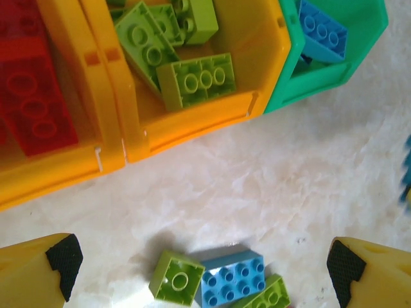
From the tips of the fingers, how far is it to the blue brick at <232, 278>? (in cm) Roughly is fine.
about 14 cm
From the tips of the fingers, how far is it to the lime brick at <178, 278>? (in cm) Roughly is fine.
about 12 cm
